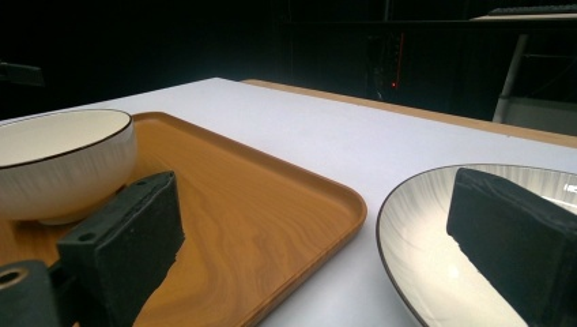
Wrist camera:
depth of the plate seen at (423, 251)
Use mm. 175 millimeters
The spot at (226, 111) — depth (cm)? 47.4 centimeters
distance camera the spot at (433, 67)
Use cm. 166.6 centimeters
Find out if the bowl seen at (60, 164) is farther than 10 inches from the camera No
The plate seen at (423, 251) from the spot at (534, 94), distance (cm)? 165.9 centimeters
